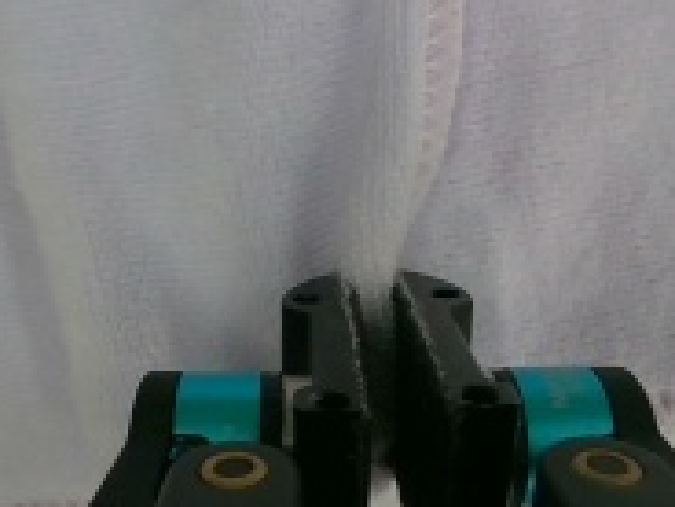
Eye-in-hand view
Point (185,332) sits 103 mm from the camera.
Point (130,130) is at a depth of 117 mm.
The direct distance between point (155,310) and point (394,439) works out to 35 mm.
